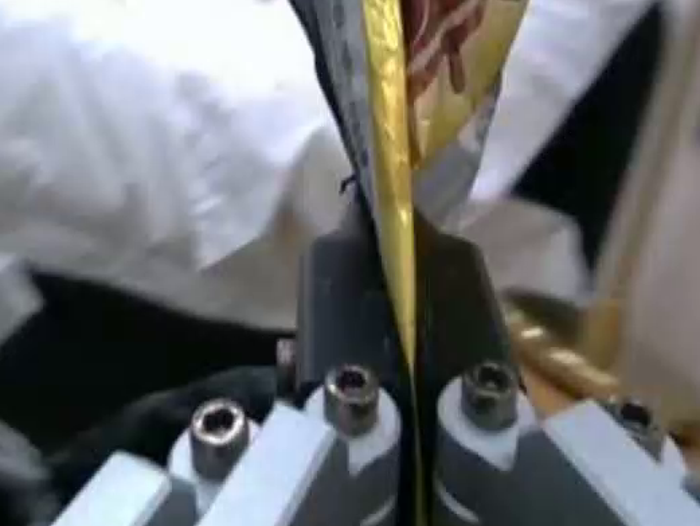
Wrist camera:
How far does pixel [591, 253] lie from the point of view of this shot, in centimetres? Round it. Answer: 107 cm
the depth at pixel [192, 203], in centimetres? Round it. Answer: 72 cm
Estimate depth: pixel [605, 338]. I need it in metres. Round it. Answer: 0.70 m
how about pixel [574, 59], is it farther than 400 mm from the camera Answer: yes
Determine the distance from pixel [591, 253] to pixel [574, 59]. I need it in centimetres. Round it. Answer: 23 cm
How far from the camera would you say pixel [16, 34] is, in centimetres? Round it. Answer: 66 cm
